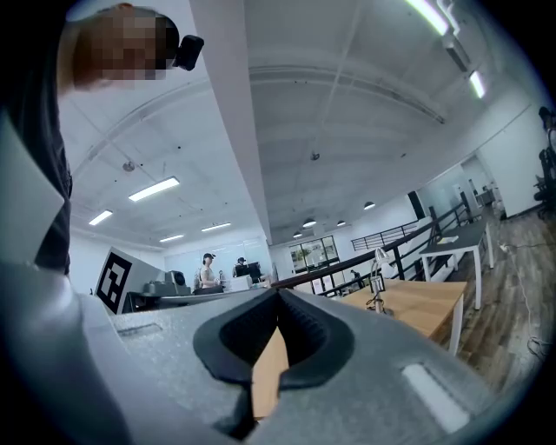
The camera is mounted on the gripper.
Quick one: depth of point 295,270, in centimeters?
Depth: 692.1 cm.

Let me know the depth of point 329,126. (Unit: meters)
I'd estimate 2.415 m.

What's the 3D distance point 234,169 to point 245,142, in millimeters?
Around 2544 mm, point to point.

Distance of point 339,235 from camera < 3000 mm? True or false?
False.

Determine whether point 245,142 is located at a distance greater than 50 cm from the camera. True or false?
True.

